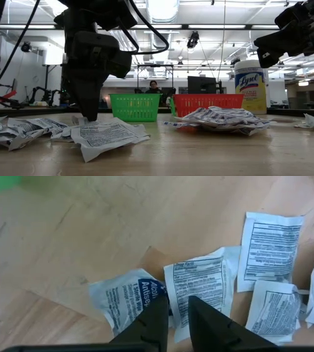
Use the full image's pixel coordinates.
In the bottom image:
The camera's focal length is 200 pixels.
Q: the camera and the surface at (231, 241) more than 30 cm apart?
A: no
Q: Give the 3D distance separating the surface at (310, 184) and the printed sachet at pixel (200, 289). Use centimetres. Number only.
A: 10.0
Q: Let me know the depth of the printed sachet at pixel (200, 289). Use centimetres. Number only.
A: 11.8
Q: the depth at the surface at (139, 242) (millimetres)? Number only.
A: 105
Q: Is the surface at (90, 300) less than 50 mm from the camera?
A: no
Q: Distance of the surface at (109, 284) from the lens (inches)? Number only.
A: 4.1
